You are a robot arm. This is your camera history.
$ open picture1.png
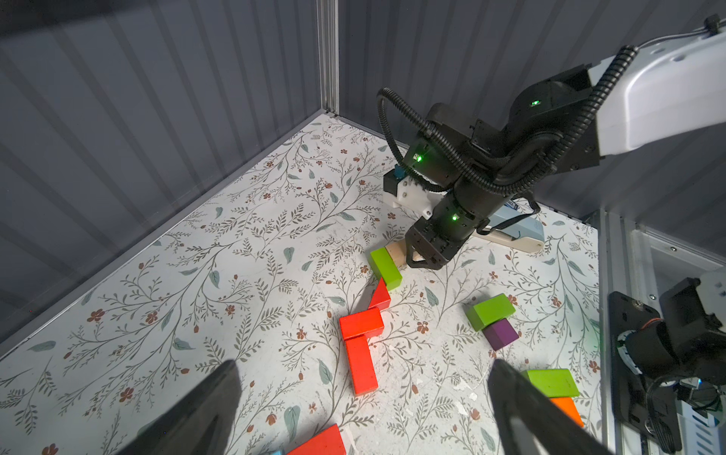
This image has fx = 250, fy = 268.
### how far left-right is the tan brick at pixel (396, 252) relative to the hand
I'd say 57 millimeters to the right.

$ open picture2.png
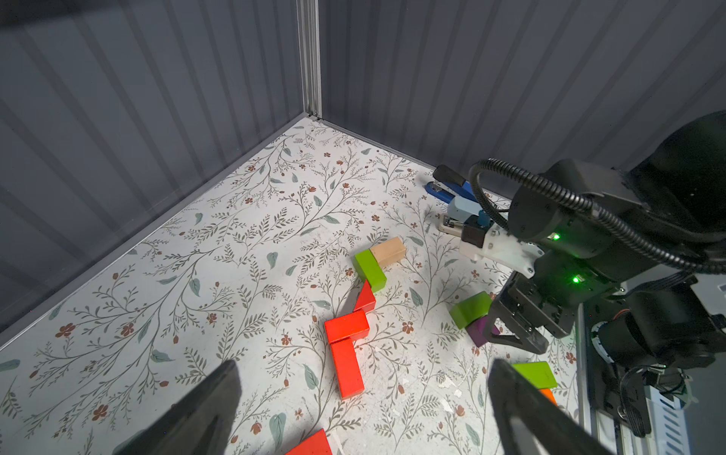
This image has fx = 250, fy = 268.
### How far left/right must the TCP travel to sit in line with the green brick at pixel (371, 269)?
It comes to 14 millimeters to the right.

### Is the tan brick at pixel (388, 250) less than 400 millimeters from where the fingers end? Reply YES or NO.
YES

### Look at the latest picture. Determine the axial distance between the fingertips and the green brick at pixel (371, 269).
Approximately 275 millimeters.

